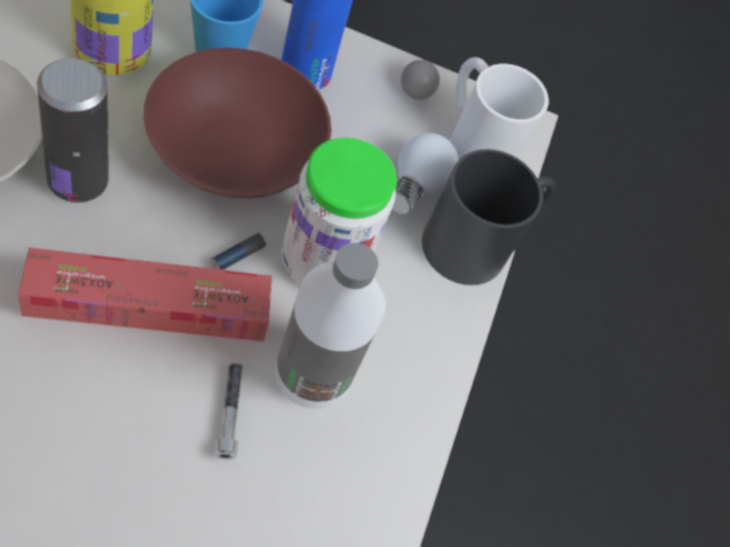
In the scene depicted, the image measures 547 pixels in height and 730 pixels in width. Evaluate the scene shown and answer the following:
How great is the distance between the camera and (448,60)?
1916 mm

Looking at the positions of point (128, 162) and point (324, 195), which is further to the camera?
point (128, 162)

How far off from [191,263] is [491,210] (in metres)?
0.284

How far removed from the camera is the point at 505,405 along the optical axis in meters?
1.564

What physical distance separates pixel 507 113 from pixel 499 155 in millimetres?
118

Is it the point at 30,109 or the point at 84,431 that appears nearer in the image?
the point at 84,431

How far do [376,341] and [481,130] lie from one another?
0.725ft

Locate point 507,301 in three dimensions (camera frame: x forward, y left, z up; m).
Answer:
(1.663, -0.236, -0.046)

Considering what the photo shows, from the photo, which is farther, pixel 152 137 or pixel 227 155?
pixel 227 155

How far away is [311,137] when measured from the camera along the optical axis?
0.936m

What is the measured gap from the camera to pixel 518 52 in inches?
77.40

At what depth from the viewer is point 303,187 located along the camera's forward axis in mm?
793

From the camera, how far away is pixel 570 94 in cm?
193.9

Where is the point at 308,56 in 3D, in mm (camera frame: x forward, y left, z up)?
(949, 53, 206)

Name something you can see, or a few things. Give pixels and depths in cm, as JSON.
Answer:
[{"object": "mug", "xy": [504, 98], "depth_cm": 97.0}, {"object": "can", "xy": [74, 129], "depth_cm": 78.6}, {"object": "bottle", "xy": [331, 328], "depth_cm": 71.3}, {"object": "bolt", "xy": [229, 415], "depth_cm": 79.1}]

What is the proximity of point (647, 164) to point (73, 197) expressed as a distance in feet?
4.248

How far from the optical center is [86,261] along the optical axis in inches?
31.87

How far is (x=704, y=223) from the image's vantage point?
1.841 metres
